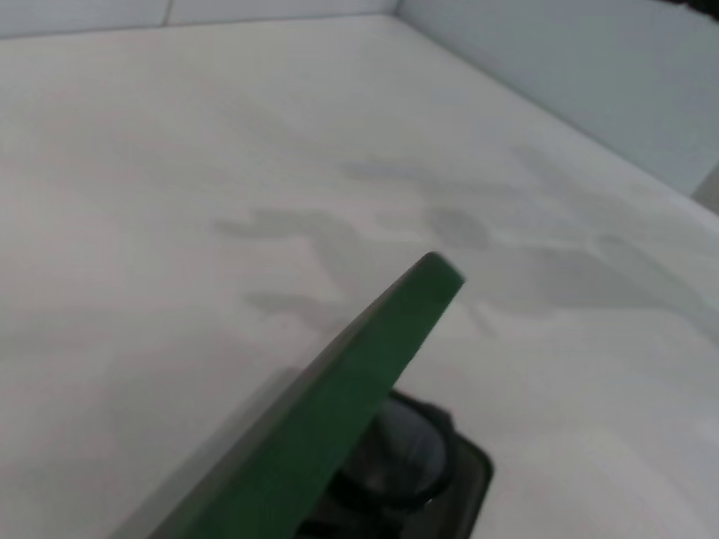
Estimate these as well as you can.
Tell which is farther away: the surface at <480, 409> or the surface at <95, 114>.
The surface at <95, 114>.
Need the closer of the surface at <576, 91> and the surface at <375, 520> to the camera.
The surface at <375, 520>.
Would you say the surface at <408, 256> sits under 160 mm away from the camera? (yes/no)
No.
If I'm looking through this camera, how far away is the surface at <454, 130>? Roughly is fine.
587 mm.
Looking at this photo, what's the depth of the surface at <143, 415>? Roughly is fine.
240 mm.
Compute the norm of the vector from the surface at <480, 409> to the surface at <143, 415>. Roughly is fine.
152 mm.
